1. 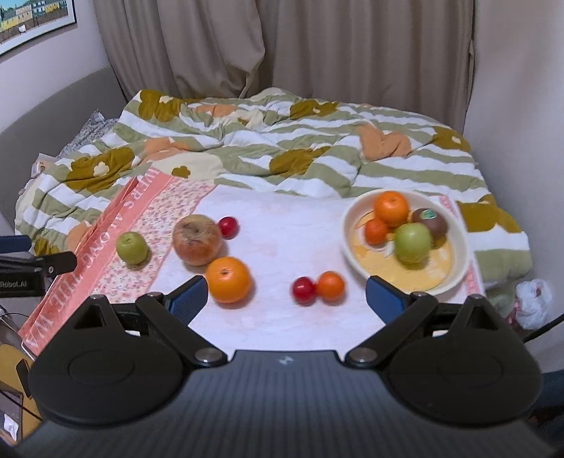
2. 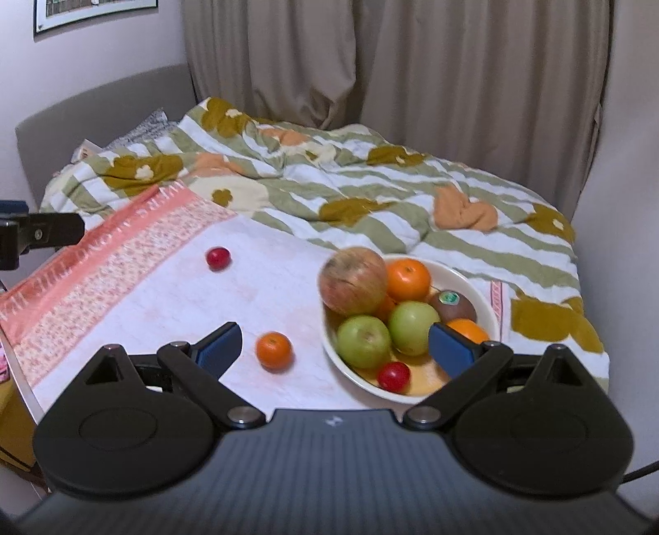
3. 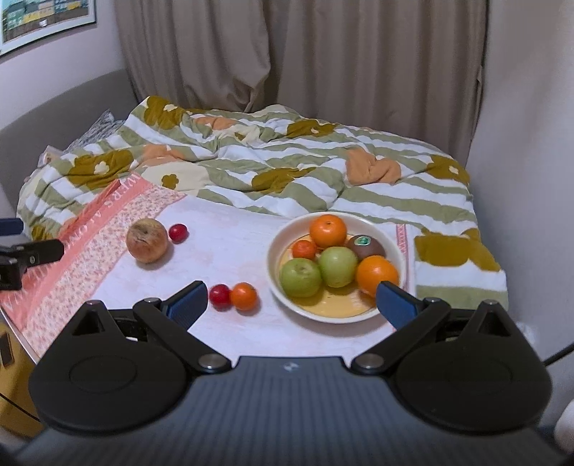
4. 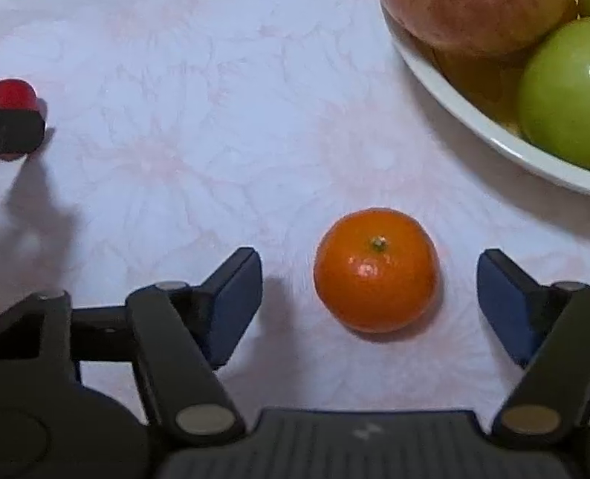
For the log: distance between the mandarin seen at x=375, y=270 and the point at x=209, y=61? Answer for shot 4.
approximately 14 centimetres

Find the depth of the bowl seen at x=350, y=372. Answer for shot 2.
approximately 26 centimetres

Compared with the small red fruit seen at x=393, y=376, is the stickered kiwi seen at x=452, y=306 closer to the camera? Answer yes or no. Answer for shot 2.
no

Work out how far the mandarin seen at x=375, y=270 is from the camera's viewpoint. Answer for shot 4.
approximately 13 centimetres

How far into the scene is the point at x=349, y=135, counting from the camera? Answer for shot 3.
approximately 117 centimetres

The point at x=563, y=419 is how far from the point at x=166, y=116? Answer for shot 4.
approximately 20 centimetres

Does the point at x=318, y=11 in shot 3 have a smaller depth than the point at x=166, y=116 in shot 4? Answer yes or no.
no

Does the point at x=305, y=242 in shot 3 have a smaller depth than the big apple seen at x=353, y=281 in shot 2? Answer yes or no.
no

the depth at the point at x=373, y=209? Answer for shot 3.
approximately 80 centimetres

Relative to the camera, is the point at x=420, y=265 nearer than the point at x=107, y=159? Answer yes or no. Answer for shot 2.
yes

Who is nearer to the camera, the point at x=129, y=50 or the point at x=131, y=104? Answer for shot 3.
the point at x=129, y=50

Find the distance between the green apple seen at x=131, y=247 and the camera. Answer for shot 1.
approximately 35 centimetres

